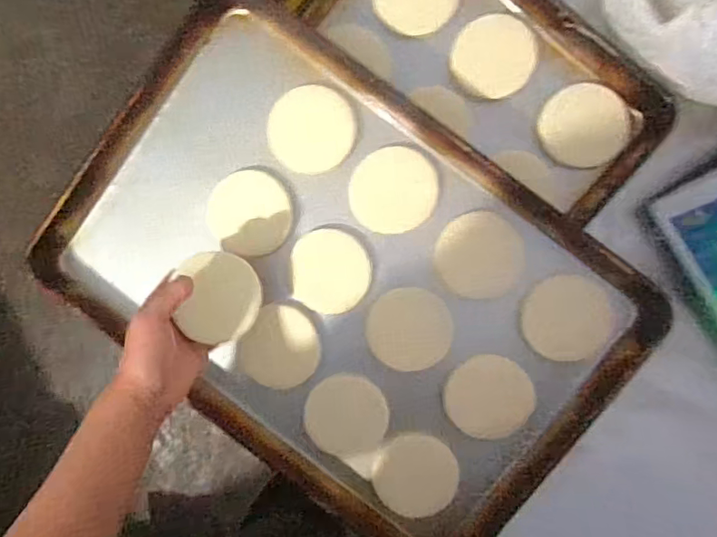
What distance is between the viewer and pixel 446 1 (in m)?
0.637

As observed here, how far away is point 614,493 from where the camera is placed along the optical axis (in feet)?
2.496

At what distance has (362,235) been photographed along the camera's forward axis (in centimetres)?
60.1

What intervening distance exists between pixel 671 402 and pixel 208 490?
594 mm

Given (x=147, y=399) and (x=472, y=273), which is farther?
(x=472, y=273)

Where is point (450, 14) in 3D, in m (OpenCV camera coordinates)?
(0.107, -0.301, 0.639)

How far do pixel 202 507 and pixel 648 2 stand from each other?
0.725 m

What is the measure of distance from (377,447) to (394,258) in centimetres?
22.1

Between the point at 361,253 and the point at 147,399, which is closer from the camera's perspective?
the point at 147,399

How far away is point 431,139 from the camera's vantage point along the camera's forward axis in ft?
1.923

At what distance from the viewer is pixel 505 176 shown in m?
0.576

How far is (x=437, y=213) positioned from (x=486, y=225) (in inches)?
2.15

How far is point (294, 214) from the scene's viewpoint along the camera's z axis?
0.608 m

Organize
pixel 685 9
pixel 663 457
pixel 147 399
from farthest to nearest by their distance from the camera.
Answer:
1. pixel 663 457
2. pixel 685 9
3. pixel 147 399

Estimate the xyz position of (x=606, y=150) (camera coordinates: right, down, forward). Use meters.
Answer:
(0.284, -0.135, 0.628)

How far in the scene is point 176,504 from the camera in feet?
1.668

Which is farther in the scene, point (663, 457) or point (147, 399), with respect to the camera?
point (663, 457)

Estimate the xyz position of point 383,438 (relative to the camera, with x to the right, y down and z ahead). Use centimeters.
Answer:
(2.9, 19.8, 60.7)

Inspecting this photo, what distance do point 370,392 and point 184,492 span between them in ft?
0.744

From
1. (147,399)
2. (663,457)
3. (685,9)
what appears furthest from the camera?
(663,457)

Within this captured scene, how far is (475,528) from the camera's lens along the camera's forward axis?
0.589m

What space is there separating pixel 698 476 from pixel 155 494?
69.1 cm

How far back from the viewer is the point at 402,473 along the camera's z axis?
1.982 feet
